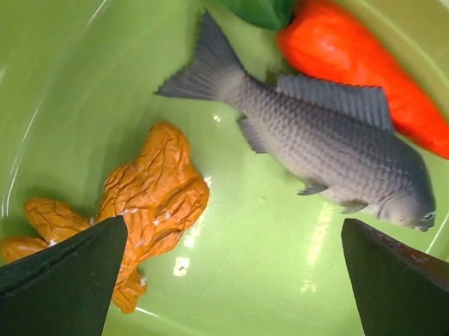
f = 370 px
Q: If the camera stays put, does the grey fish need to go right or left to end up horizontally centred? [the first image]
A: left
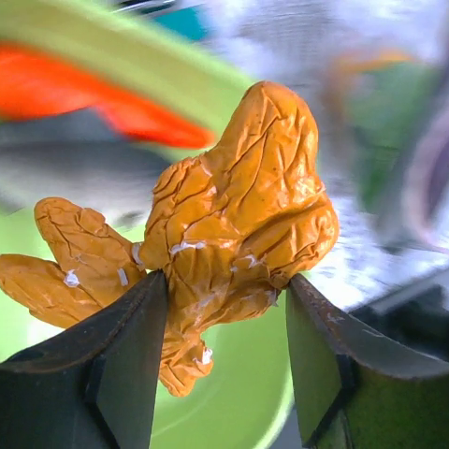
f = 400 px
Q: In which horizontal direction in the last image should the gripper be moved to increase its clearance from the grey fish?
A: right
